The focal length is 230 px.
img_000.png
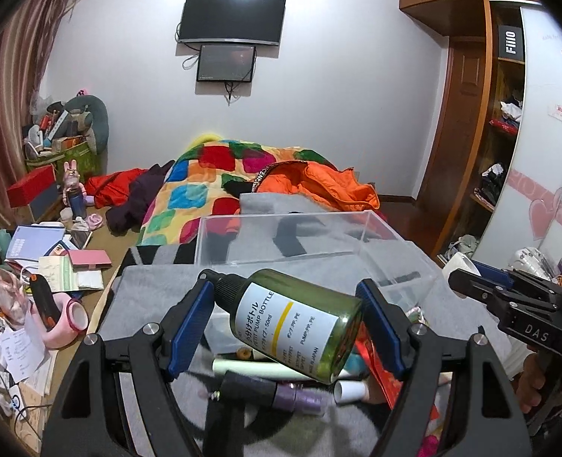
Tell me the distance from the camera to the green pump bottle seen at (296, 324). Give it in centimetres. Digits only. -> 8.1
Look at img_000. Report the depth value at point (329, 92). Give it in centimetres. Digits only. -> 159.6
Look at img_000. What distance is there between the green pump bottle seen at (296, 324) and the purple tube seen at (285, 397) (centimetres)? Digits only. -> 12.0
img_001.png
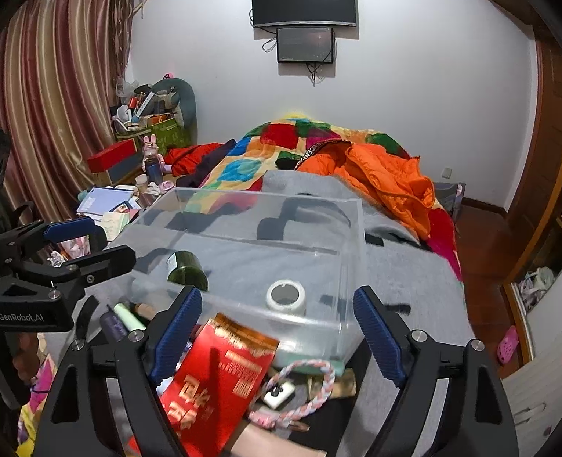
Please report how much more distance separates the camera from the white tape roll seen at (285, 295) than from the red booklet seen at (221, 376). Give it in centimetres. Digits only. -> 9.0
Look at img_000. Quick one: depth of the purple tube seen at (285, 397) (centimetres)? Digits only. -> 14.8
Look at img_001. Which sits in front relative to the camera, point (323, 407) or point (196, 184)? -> point (323, 407)
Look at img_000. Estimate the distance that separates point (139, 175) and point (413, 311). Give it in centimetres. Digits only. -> 123.3
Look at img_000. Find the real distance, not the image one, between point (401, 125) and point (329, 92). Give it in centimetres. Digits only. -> 82.3
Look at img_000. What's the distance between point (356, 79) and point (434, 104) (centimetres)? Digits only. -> 100.0
